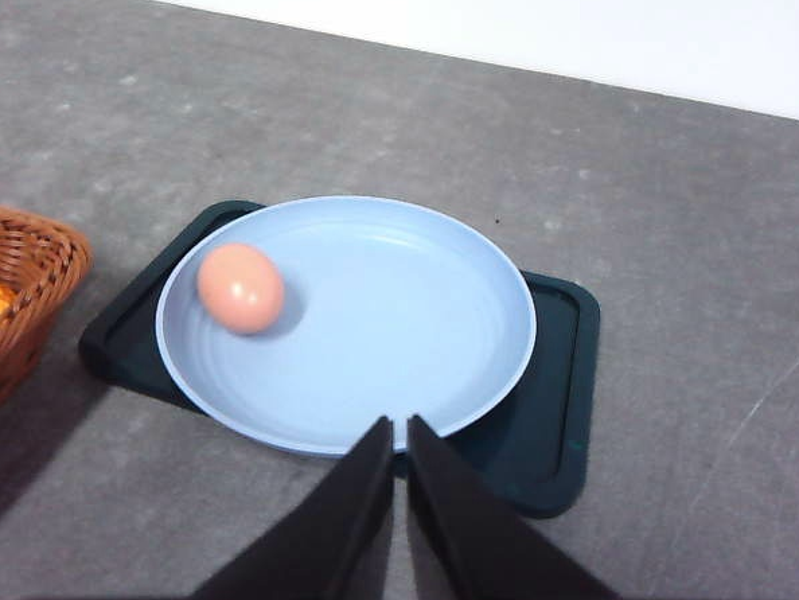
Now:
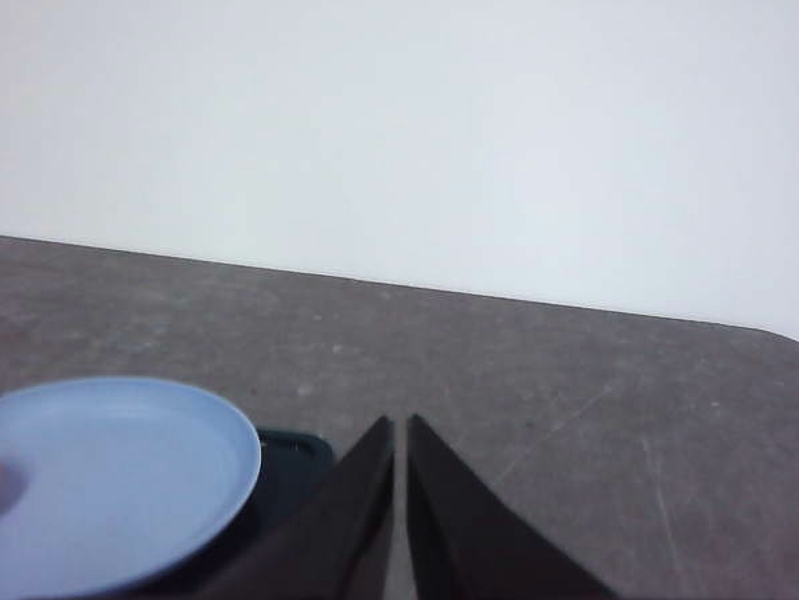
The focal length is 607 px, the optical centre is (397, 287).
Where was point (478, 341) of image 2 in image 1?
[755, 175]
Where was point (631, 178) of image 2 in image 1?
out of view
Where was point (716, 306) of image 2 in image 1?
out of view
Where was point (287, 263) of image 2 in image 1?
[515, 57]
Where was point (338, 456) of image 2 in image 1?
[603, 310]
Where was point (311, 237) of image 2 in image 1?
[549, 26]
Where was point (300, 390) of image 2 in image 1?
[548, 224]
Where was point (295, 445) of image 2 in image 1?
[557, 293]
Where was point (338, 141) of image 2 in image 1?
out of view
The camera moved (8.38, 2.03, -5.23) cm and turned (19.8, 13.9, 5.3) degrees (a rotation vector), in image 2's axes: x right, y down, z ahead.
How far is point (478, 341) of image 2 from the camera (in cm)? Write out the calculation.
Same point in image 1: (755, 175)
Lens distortion: small
With the camera's turn undone = (755, 175) rotated by (-19.8, -13.9, -5.3) degrees = (574, 365)
Disparity in x = 574 - 478 = 96 px
Pixels from centre = 574 - 397 = 177 px
Depth = (focal length * move right - pixels from centre * move ahead) / disparity = (607 * 8.38 - 177 * (-5.23)) / 96 = (5086.66 - (-925.71)) / 96 = 6012.37 / 96 = 62.6 cm
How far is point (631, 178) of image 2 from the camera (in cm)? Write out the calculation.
Same point in image 1: out of view, so can't triangulate
Estimated depth: about 69.9 cm
